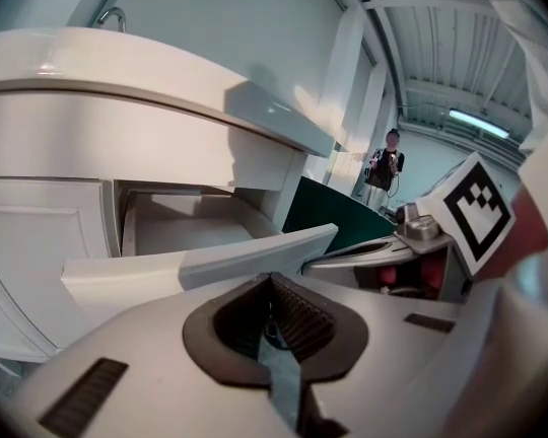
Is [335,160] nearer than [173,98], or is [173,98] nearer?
[173,98]

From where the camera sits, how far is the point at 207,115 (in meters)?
0.153

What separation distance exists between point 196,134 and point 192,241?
187 millimetres

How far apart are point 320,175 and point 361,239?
0.995 meters

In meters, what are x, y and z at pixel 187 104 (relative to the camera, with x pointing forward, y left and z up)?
(0.118, 0.090, 0.116)

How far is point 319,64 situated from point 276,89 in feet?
1.782

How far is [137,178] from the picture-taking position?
0.138m

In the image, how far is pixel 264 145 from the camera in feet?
0.763

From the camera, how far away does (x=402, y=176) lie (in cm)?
290.3

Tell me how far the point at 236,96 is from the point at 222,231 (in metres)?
0.259

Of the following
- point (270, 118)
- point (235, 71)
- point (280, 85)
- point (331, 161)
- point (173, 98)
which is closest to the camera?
point (173, 98)

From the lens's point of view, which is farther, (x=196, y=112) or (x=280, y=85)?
(x=280, y=85)

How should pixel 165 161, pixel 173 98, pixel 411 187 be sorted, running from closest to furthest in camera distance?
pixel 173 98 < pixel 165 161 < pixel 411 187

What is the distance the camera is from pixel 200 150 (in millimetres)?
173

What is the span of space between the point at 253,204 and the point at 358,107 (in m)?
2.093

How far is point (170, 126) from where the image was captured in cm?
13.5

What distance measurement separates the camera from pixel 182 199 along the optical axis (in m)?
0.280

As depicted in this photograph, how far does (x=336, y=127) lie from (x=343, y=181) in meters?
0.990

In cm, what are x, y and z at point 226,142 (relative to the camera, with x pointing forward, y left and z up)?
(19.0, 6.6, 10.6)

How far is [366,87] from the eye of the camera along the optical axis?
56.37 inches

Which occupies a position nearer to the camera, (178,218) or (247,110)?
(247,110)

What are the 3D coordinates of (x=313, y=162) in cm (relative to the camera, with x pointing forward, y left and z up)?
(118.7, -32.5, 46.1)

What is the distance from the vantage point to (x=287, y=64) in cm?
70.0
